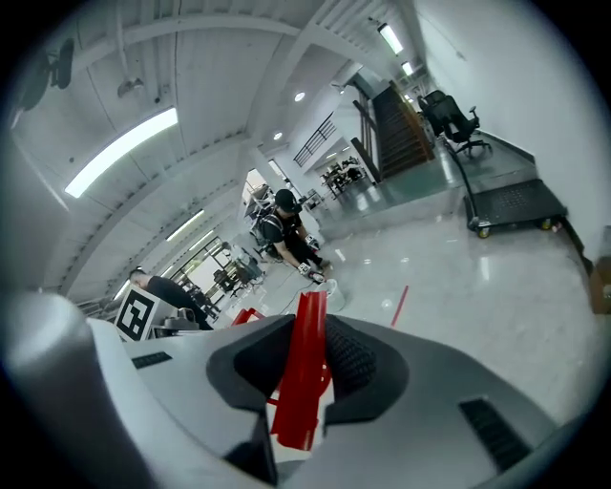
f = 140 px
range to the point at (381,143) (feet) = 12
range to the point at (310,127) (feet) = 22
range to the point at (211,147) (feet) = 6
